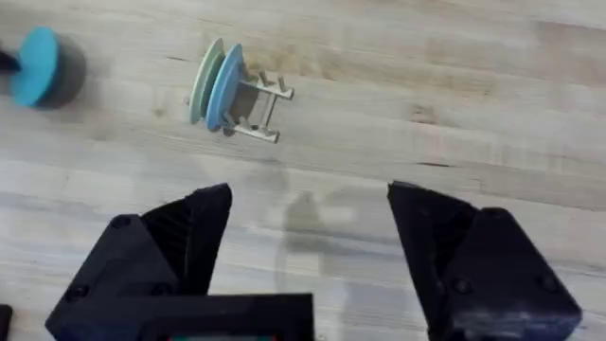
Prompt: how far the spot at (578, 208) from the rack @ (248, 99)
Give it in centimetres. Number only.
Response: 49.8

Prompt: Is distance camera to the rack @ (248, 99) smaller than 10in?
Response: No.

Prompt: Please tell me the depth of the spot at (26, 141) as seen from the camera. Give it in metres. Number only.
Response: 0.497

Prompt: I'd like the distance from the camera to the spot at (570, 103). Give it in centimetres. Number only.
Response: 50.9

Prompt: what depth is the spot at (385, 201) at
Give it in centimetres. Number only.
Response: 49.2

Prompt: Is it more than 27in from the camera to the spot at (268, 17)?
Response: No.

